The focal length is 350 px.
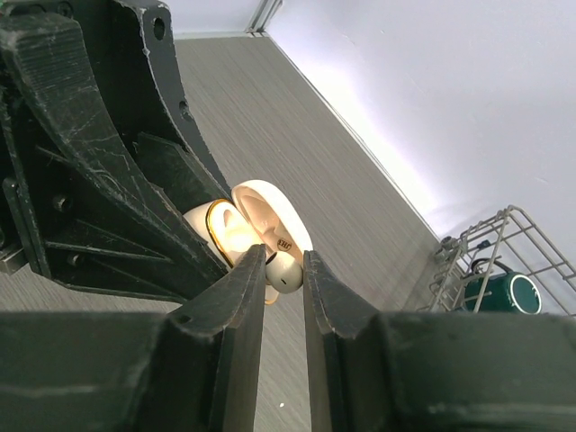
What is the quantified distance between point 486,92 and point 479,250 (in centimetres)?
30.0

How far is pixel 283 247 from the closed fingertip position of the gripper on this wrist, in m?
0.005

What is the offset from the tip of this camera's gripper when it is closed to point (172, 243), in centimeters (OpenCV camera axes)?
(-3.9, -0.8, -2.4)

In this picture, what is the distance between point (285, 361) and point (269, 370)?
25 mm

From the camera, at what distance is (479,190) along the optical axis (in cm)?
69.6

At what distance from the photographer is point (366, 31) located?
71.2cm

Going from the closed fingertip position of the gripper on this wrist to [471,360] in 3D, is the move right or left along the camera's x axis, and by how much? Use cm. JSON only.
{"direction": "right", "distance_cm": 1.9}

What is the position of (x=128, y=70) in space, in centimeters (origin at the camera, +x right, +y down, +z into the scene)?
(-5.9, -5.3, 12.9)

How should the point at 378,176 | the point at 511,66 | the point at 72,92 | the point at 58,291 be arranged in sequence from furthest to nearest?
the point at 378,176 > the point at 511,66 > the point at 58,291 > the point at 72,92

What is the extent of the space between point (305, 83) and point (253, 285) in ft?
2.488

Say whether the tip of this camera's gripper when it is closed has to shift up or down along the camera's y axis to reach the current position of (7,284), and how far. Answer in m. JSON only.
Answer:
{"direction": "down", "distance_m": 0.049}

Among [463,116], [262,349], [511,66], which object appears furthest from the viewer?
[463,116]

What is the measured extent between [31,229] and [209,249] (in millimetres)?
61

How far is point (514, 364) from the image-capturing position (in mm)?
31

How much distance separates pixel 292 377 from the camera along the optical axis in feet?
1.425

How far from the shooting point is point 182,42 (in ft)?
2.105

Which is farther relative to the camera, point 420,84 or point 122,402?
point 420,84

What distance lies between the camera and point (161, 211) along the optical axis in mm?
123

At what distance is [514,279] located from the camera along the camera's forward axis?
57.3 centimetres

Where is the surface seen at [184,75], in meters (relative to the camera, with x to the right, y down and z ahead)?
(-0.181, -0.241, 0.602)

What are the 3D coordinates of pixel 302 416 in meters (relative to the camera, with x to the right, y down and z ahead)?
(0.016, 0.239, 0.417)

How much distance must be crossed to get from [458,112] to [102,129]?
69.2 cm

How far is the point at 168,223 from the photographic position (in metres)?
0.124

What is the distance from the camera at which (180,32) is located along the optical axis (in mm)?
653

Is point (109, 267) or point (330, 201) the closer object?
point (109, 267)

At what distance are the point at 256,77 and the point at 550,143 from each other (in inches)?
21.39

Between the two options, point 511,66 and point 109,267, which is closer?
point 109,267
